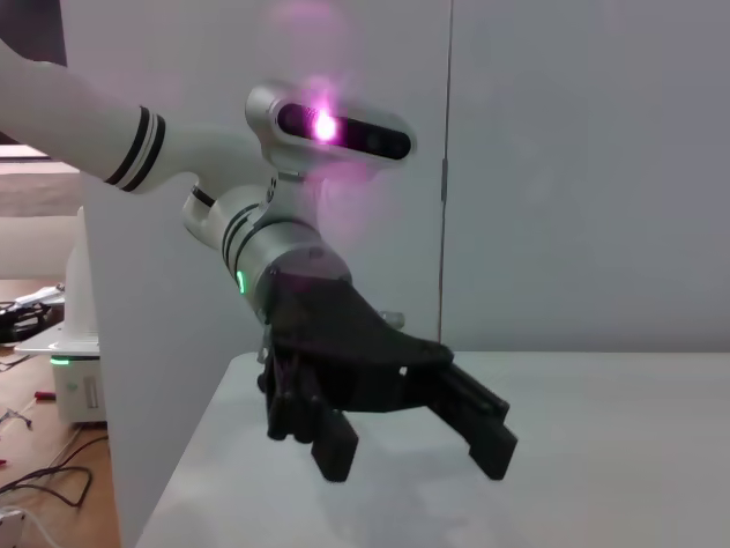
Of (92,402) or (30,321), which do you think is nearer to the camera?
(92,402)

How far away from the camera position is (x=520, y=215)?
0.712m

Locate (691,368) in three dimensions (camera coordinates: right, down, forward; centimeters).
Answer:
(32.4, 9.4, 69.6)

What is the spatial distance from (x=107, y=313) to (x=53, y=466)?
50.83 inches

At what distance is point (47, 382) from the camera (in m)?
2.361

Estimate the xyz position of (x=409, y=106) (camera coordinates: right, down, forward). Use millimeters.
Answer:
(44, -163, 685)

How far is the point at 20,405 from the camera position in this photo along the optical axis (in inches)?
86.31

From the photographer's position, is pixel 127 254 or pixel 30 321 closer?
pixel 127 254

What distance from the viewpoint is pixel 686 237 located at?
27.91 inches

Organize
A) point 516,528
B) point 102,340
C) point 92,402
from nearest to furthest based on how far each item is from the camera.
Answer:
point 516,528 → point 102,340 → point 92,402

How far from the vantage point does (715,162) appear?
2.244 ft

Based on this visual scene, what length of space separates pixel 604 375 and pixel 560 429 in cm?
13.0

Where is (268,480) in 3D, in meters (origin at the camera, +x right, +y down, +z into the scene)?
(-0.069, 0.148, 0.505)

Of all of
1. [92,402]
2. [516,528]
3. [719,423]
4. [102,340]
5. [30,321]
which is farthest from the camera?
[30,321]

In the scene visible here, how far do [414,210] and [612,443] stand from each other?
0.969ft

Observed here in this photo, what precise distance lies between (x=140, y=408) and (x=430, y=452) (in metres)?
0.404

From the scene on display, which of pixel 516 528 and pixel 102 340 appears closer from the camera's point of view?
pixel 516 528

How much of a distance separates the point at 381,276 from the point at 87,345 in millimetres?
1507

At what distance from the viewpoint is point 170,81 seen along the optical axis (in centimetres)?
69.2

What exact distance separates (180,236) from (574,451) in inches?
17.46

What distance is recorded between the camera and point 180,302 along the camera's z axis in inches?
29.98

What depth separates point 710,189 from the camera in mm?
692

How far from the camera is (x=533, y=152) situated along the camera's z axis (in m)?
0.692
